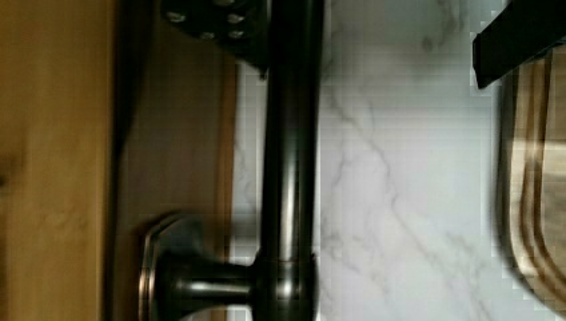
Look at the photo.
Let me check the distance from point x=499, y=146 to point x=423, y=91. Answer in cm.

Straight line: 4.9 cm.

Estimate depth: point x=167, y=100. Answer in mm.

It's roughly 162 mm from the lens.

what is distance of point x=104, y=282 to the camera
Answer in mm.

About 124 mm from the camera.

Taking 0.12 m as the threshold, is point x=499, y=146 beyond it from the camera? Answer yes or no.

Yes.

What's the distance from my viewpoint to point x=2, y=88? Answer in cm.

12.7 cm.

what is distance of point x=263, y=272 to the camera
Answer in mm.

Maybe 157 mm.

